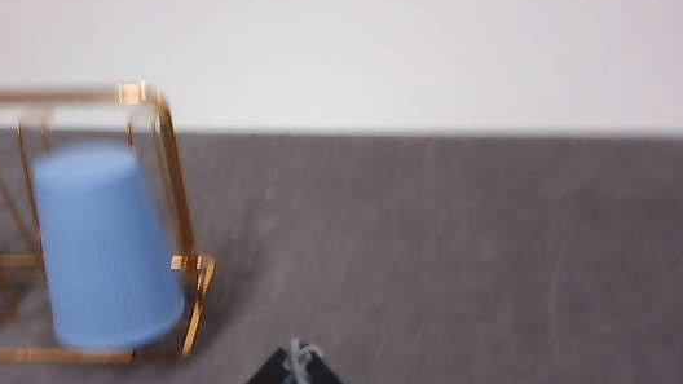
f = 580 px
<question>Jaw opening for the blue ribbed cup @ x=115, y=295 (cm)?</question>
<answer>About 7 cm across.</answer>
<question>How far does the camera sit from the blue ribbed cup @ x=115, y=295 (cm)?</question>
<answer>I'd say 34 cm.</answer>
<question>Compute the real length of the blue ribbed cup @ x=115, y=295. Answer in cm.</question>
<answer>I'd guess 12 cm.</answer>
